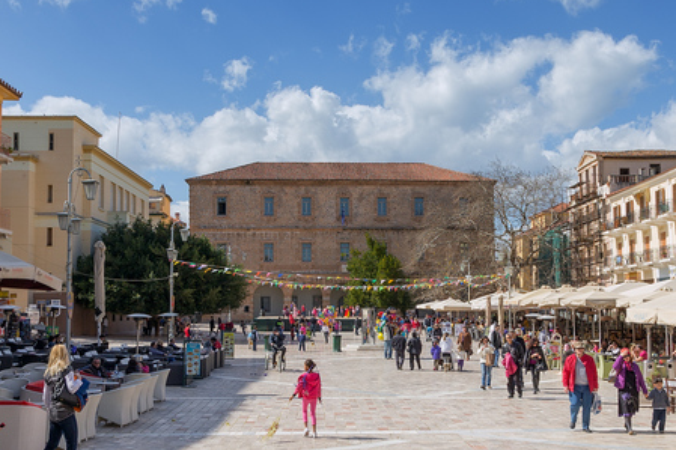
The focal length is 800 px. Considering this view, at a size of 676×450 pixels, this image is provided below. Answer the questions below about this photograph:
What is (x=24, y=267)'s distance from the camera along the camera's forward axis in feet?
43.5

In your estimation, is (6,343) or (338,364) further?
(338,364)

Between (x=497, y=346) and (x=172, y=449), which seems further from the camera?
(x=497, y=346)

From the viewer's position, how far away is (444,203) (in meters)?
68.0

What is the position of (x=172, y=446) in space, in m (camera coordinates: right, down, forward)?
(-2.22, 2.99, 10.87)

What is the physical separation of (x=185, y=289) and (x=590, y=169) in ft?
90.6

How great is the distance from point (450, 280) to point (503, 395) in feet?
76.8

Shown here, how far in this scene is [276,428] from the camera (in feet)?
40.1

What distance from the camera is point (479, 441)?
1088 cm

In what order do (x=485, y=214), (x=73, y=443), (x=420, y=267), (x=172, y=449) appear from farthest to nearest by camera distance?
(x=420, y=267)
(x=485, y=214)
(x=172, y=449)
(x=73, y=443)

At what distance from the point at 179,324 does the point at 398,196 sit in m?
29.7

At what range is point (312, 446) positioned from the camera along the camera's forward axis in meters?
10.8

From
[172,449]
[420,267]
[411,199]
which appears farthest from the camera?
[411,199]

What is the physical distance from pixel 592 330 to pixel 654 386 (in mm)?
25950

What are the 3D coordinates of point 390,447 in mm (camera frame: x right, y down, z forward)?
(703, 2964, 10466)

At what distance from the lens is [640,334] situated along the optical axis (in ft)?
103

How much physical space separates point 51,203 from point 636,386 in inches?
1581

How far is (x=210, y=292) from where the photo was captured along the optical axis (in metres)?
46.0

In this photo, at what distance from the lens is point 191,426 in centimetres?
1281

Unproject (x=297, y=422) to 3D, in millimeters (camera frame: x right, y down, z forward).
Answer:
(-662, 3260, 13149)

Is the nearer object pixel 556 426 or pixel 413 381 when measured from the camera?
pixel 556 426

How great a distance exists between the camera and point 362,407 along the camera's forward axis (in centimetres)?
1526

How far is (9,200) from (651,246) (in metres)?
35.3
